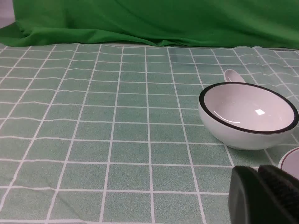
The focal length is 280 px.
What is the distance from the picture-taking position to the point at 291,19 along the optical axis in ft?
2.009

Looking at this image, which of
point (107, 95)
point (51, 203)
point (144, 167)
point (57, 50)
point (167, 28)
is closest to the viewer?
point (51, 203)

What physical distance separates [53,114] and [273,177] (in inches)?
13.08

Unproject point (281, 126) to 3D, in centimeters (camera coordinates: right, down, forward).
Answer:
(14.8, 1.7, 32.0)

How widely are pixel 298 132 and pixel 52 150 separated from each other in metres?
0.319

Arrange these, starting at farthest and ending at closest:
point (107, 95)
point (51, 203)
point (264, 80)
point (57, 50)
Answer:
point (57, 50) → point (264, 80) → point (107, 95) → point (51, 203)

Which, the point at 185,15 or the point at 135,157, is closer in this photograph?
the point at 135,157

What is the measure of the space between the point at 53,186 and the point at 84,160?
0.045 meters

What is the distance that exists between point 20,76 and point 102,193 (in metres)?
0.284

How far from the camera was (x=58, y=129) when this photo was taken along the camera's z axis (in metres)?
0.358

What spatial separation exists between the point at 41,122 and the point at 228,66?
355mm

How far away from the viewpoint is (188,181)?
30.1 cm

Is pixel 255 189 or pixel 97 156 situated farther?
pixel 97 156

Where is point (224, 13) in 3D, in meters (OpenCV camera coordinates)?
(0.157, -0.205, 0.597)

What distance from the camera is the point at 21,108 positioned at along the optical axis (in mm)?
389

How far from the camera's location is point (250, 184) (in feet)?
0.328

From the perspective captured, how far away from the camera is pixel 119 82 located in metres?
0.469

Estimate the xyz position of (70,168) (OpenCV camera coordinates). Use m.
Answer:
(-0.086, 0.062, 0.305)

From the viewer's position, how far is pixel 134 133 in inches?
14.24

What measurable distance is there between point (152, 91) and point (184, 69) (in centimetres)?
10.5

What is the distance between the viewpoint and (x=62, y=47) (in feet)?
1.876

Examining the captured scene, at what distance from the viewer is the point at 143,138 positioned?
1.168ft

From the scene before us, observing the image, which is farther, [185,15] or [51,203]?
[185,15]
